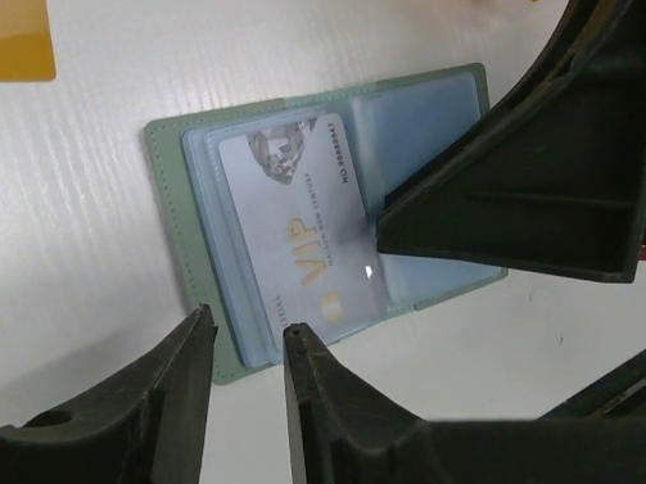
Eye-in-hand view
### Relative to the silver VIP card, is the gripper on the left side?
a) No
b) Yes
b)

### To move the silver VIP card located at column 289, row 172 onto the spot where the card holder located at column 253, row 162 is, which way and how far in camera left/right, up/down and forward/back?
Left 1.5 centimetres, up 0.3 centimetres, back 0.6 centimetres.

